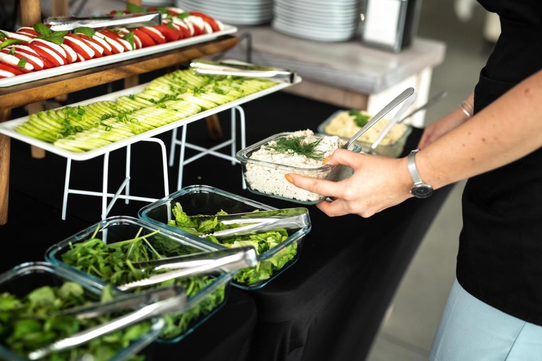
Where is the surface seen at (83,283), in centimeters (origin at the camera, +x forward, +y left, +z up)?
(76, 26, -14)

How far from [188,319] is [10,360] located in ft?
0.79

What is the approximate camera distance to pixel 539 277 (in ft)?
2.97

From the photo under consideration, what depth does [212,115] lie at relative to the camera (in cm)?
158

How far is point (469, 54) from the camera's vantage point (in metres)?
6.01

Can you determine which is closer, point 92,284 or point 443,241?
point 92,284

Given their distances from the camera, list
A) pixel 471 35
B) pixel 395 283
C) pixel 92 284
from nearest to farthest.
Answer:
pixel 92 284 → pixel 395 283 → pixel 471 35

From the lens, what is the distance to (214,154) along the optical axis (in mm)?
1445

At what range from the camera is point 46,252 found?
823 millimetres

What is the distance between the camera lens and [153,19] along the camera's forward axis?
53.8 inches

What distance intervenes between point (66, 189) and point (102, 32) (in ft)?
1.38

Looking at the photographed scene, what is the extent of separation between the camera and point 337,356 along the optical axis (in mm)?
1340

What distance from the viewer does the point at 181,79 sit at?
140 cm

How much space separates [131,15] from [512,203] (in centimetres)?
99

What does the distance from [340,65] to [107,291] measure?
150 centimetres

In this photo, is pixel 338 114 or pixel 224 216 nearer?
pixel 224 216

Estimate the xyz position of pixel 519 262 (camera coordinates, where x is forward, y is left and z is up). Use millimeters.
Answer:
(918, -417, -138)

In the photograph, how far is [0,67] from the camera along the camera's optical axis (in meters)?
1.06

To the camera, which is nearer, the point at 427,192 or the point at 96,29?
the point at 427,192

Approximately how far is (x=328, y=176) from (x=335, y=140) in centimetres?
13

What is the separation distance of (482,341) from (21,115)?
1.37 meters

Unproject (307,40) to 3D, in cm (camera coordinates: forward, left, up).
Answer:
(232, -15, 59)

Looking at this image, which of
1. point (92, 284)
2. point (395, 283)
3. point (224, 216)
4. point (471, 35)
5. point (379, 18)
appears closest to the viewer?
point (92, 284)
